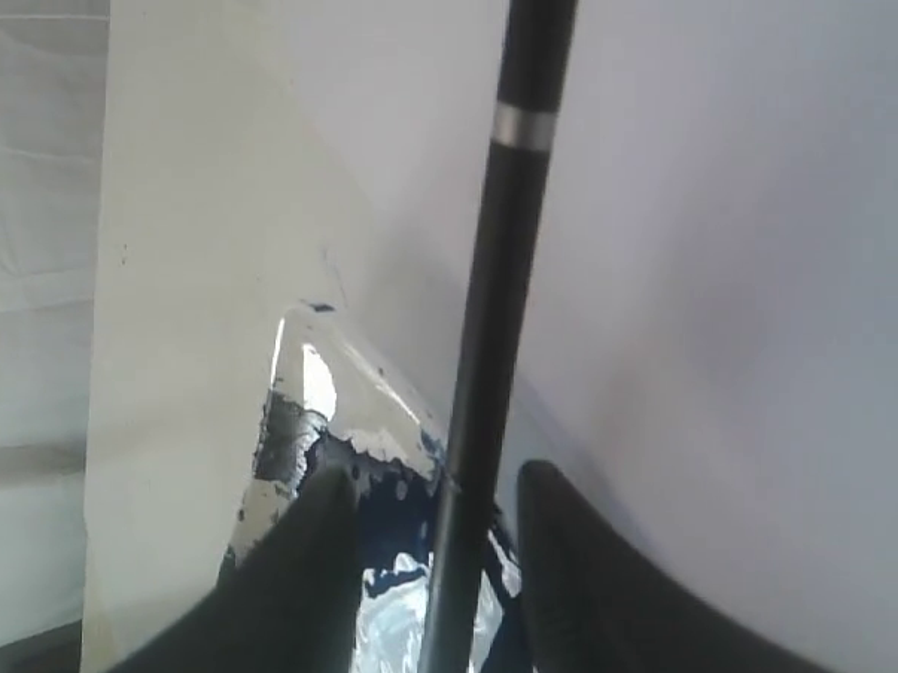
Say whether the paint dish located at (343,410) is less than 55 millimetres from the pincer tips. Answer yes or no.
No.
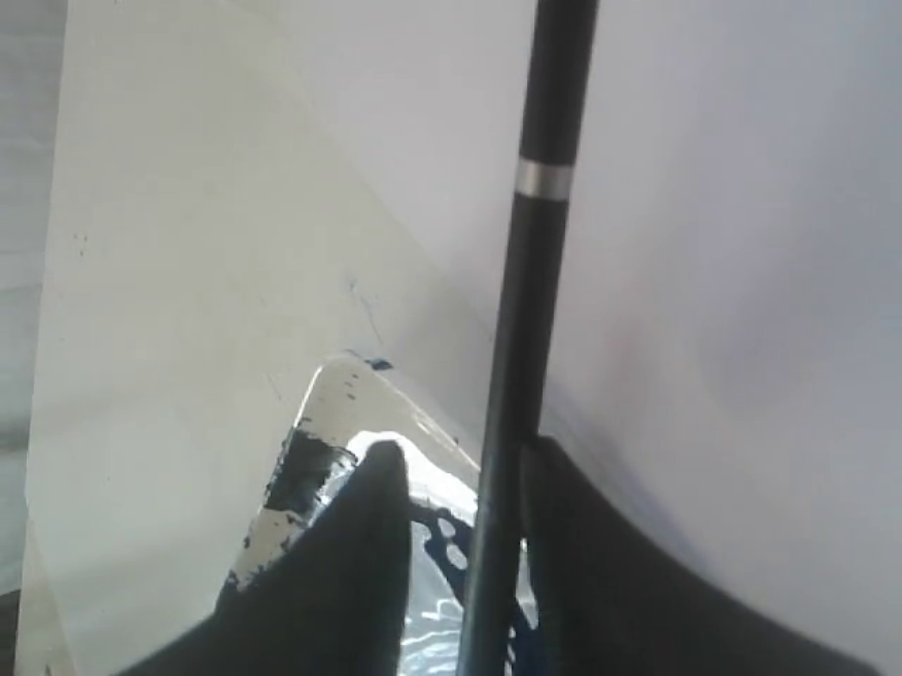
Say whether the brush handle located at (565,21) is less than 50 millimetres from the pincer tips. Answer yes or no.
No.
